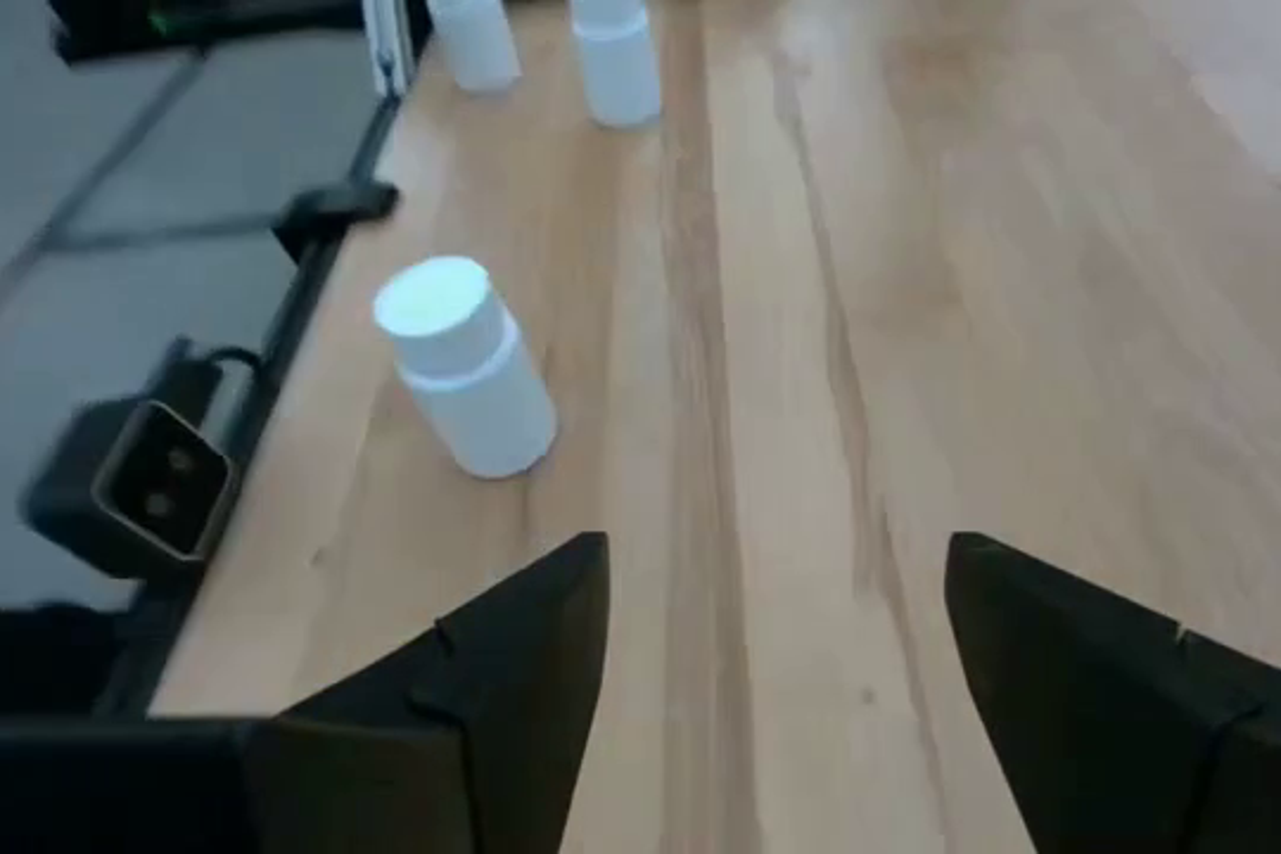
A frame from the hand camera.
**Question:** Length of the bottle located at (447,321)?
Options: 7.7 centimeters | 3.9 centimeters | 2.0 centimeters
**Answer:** 7.7 centimeters

